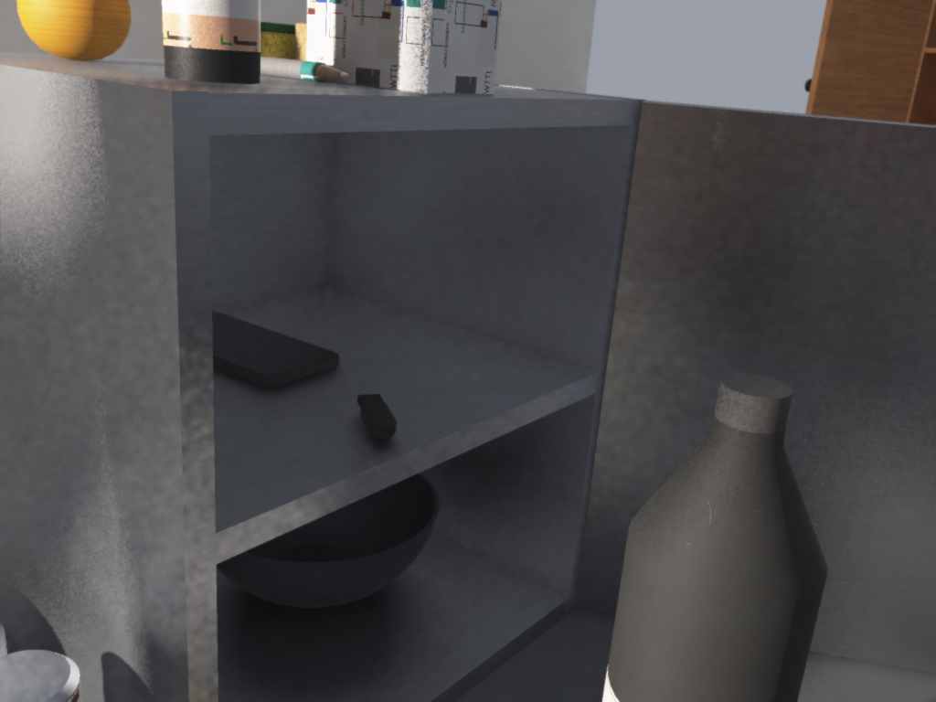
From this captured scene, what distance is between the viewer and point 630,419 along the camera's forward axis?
68.7 cm

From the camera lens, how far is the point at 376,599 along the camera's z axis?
71.5 cm

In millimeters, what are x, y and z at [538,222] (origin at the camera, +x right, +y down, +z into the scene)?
(54, -98, 680)

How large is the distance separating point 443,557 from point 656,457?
214 mm

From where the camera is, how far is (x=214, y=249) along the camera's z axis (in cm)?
73.4

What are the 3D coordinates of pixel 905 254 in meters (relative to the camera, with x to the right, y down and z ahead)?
(0.300, -0.066, 0.613)

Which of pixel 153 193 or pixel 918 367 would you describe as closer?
pixel 153 193

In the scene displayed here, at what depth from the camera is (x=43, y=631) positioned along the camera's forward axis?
1.734 feet

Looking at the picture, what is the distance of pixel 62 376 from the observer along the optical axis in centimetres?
44.6

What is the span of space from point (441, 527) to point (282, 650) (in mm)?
209

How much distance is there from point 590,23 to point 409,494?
18.071ft

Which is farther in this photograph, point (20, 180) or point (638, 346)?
point (638, 346)

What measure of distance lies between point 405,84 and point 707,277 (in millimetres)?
278

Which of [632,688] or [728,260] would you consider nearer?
[632,688]

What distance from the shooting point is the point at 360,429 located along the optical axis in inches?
21.35

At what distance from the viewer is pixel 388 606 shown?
70.7 centimetres

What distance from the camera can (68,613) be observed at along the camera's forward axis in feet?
1.643
